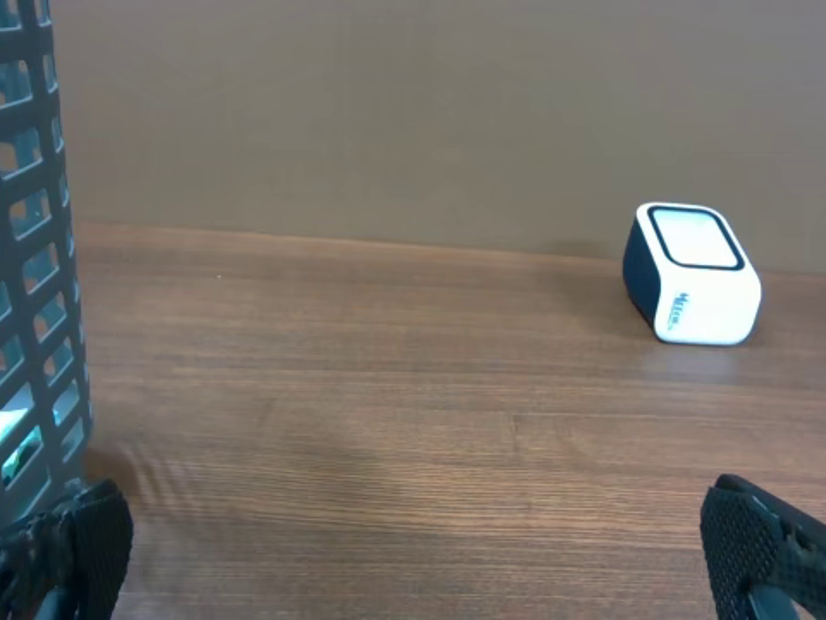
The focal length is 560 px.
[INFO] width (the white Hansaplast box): 0.113 meters
